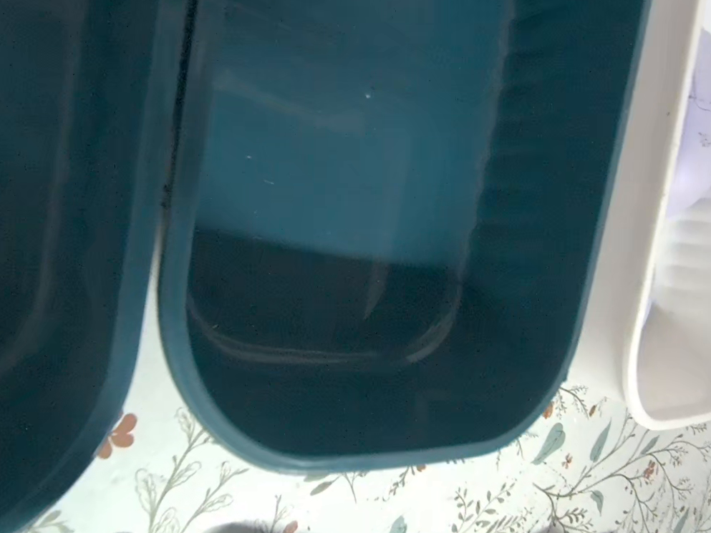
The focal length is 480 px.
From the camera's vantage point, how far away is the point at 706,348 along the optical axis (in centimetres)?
29.9

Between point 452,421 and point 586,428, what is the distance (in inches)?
7.62

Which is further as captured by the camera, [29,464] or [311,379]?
[311,379]

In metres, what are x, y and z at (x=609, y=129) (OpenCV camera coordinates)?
(0.106, -0.053, 0.198)

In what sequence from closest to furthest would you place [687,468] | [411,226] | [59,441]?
[59,441] → [411,226] → [687,468]

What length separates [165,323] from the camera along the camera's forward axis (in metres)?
0.118

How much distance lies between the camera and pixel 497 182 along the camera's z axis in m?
0.238

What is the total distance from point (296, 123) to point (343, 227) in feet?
0.145

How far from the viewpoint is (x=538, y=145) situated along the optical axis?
223 millimetres

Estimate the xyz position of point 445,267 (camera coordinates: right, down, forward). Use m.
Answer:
(0.045, 0.001, 0.240)

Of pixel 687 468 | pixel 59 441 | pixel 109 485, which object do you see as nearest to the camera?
pixel 59 441

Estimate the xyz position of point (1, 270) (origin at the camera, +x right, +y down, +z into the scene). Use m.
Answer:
(-0.108, 0.001, 0.151)

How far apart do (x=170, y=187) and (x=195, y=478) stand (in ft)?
0.402

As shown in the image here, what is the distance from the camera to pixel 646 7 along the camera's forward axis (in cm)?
19.2

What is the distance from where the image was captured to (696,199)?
0.313m

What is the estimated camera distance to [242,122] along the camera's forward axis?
183 mm

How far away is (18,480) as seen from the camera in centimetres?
10.7

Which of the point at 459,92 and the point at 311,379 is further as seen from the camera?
the point at 459,92

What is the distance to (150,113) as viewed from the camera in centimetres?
10.7

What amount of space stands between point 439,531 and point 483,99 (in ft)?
0.718

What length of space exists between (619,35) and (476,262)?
109 mm

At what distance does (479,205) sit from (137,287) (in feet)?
0.581

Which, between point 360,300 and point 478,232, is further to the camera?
point 478,232
